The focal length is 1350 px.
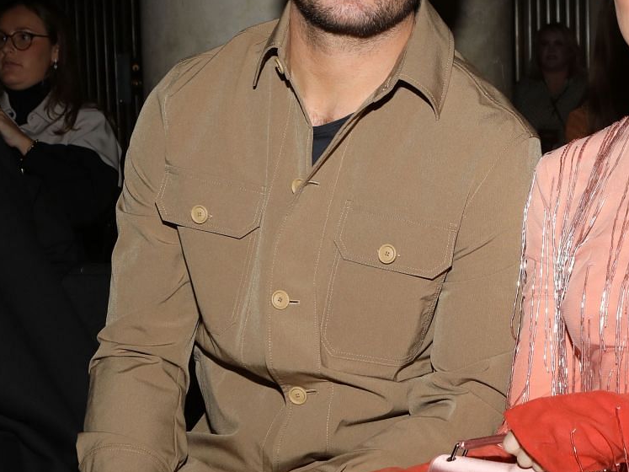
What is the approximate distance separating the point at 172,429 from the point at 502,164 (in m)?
0.72

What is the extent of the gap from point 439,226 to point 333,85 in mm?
350

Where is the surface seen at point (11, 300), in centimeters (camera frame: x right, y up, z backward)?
(-50, -11, -236)

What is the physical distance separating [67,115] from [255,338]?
2.96 m

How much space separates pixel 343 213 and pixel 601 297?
1.70 ft

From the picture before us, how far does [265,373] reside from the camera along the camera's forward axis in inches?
90.0

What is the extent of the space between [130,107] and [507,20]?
23.7 feet

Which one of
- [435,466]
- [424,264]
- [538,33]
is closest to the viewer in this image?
[435,466]

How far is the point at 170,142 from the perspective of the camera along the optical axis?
7.95 ft

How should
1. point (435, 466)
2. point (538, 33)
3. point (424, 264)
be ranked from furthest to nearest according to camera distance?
point (538, 33), point (424, 264), point (435, 466)

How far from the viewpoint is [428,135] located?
2.29m

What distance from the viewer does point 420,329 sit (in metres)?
2.24

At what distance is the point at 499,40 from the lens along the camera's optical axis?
3652 mm

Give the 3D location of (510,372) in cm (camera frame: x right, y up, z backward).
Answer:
(32, -22, -217)

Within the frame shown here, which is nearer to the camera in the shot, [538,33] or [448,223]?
[448,223]

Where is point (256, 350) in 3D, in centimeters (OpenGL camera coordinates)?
(-9, -19, -227)

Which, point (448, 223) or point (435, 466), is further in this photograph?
point (448, 223)

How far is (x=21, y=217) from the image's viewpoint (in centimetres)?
242

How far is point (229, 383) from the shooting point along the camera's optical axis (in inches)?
93.8

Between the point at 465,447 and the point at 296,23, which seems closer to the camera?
the point at 465,447

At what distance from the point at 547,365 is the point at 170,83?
91cm

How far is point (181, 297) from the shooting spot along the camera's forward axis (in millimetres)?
2424

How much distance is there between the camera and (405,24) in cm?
237
